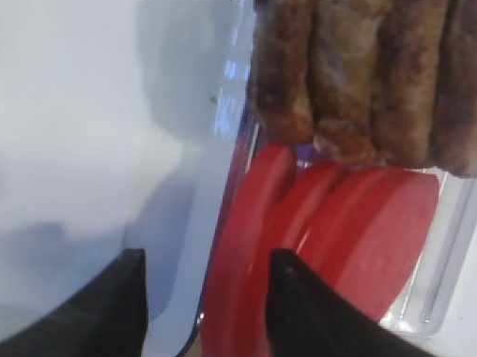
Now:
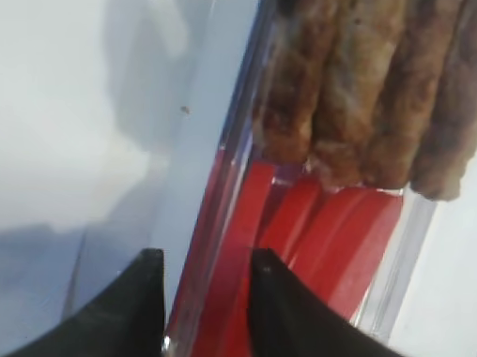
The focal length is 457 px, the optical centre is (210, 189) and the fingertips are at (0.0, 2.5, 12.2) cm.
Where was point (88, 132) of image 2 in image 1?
[128, 126]
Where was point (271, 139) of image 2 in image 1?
[268, 119]
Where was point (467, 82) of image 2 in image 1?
[473, 53]
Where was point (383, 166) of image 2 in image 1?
[393, 142]
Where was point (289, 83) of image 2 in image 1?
[273, 65]
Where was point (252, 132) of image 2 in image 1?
[252, 114]
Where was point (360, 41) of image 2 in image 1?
[339, 20]
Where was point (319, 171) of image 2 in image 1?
[329, 149]
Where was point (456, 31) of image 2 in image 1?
[455, 3]
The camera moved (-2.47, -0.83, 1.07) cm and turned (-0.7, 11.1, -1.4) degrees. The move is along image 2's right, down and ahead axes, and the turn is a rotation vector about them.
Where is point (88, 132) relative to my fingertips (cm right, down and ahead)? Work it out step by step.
Same point in image 1: (128, 126)
Lens distortion: small
Corrected for the turn = (128, 126) rotated by (0.7, -11.1, 1.4) degrees = (34, 113)
Disparity in x = 34 - 88 = -54 px
Pixels from centre = 34 - 210 = -176 px
Depth = (focal length · move right - pixels from centre · move ahead) / disparity = (457 · (-2.47) - (-176) · 1.07) / (-54) = (-1128.79 - (-188.32)) / (-54) = -940.47 / (-54) = 17.4 cm
Right of the camera = (x - centre x) · depth / focal length = (88 - 210) · 17.4 / 457 = -4.6 cm
Down from the camera = (y - centre y) · depth / focal length = (132 - 189) · 17.4 / 457 = -2.2 cm
From the fingertips = (right, down, depth) - fingertips = (-4.6, -2.2, 17.4) - (0.0, 2.5, 12.2) = (-4.6, -4.7, 5.2) cm
Would closing now pinch that exact spot? no
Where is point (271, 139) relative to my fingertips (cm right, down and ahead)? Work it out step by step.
Same point in image 1: (268, 119)
Lens distortion: small
Corrected for the turn = (268, 119) rotated by (0.7, -11.1, 1.4) degrees = (181, 114)
Disparity in x = 181 - 271 = -90 px
Pixels from centre = 181 - 210 = -29 px
Depth = (focal length · move right - pixels from centre · move ahead) / disparity = (457 · (-2.47) - (-29) · 1.07) / (-90) = (-1128.79 - (-31.03)) / (-90) = -1097.76 / (-90) = 12.2 cm
Right of the camera = (x - centre x) · depth / focal length = (271 - 210) · 12.2 / 457 = 1.6 cm
Down from the camera = (y - centre y) · depth / focal length = (139 - 189) · 12.2 / 457 = -1.3 cm
From the fingertips = (right, down, depth) - fingertips = (1.6, -1.3, 12.2) - (0.0, 2.5, 12.2) = (1.6, -3.8, 0.0) cm
Would closing now pinch that exact spot? no
